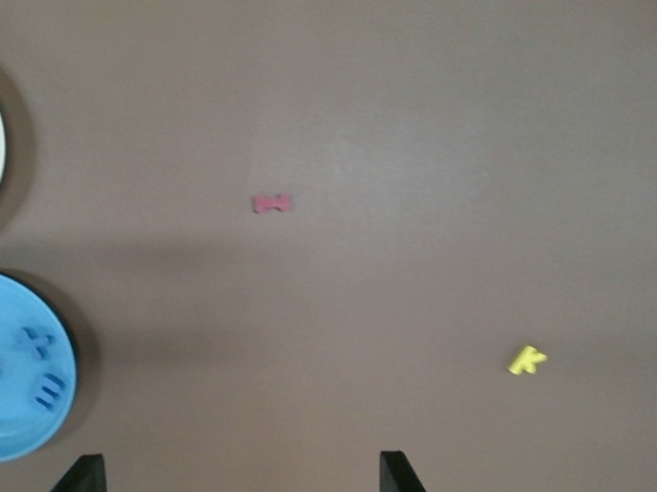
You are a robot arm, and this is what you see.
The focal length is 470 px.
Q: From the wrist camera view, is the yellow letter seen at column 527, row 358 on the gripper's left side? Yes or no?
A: No
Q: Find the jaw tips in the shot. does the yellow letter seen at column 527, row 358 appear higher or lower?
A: Higher
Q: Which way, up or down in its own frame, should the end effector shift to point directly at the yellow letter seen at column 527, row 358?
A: down
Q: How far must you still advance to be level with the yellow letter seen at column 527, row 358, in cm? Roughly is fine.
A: 31
